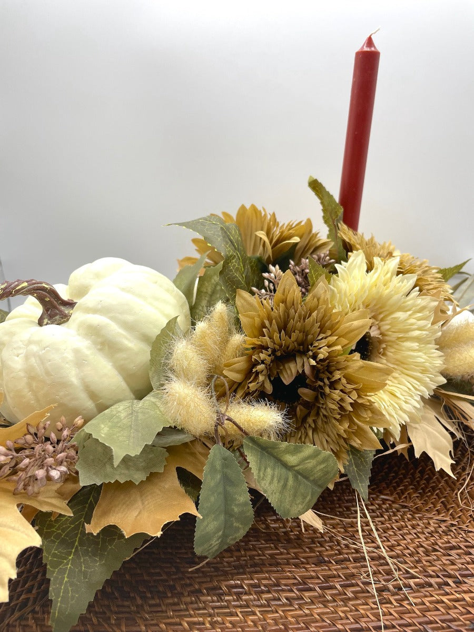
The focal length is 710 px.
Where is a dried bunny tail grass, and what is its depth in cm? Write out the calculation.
Location: (255, 420)
Edges: (227, 414), (287, 423)
Size in pixels = sqrt((287 - 227)^2 + (423 - 414)^2) = 61 px
Actual size ≈ 4.2 cm
Distance from the camera = focal length * actual size / size in pixels = 710 * 4.2 / 61 = 48.9 cm
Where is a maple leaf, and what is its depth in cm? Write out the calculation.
Location: (150, 495)
Edges: (88, 532), (208, 451)
Size in pixels = sqrt((208 - 88)^2 + (532 - 451)^2) = 145 px
Actual size ≈ 9.6 cm
Distance from the camera = focal length * actual size / size in pixels = 710 * 9.6 / 145 = 47.0 cm
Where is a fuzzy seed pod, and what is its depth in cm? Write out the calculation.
Location: (213, 335)
Edges: (210, 372), (219, 303)
Size in pixels = sqrt((219 - 210)^2 + (372 - 303)^2) = 70 px
Actual size ≈ 5.1 cm
Distance from the camera = focal length * actual size / size in pixels = 710 * 5.1 / 70 = 51.7 cm
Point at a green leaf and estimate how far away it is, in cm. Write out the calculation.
Location: (221, 504)
Edges: (214, 556), (227, 450)
Size in pixels = sqrt((227 - 214)^2 + (556 - 450)^2) = 107 px
Actual size ≈ 7.0 cm
Distance from the camera = focal length * actual size / size in pixels = 710 * 7.0 / 107 = 46.4 cm
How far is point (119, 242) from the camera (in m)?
0.844
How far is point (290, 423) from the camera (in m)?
0.515
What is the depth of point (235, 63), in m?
0.759
